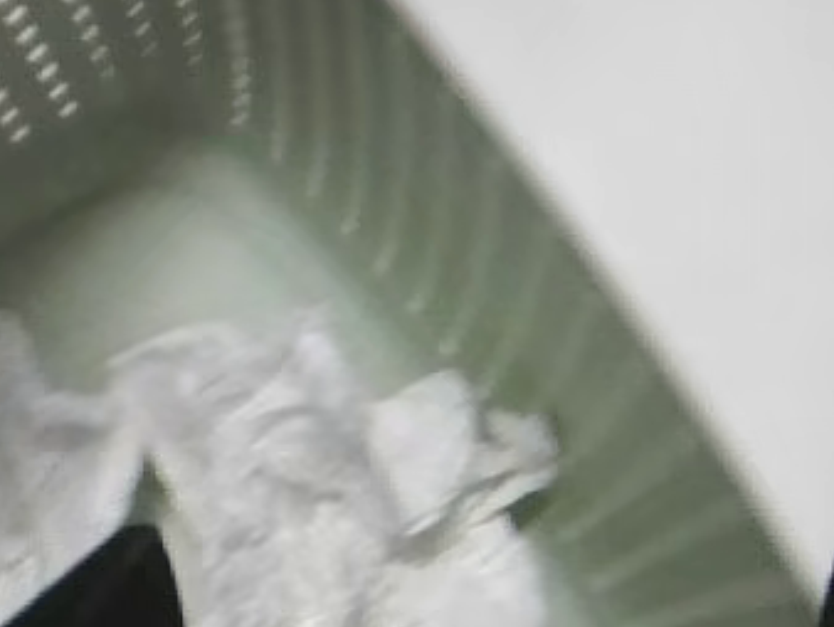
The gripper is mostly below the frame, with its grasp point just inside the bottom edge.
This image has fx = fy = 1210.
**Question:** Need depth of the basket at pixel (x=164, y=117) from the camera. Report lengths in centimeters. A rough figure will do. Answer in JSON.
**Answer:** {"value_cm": 34}

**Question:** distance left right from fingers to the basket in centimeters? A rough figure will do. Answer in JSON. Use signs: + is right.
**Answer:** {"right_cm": -9}

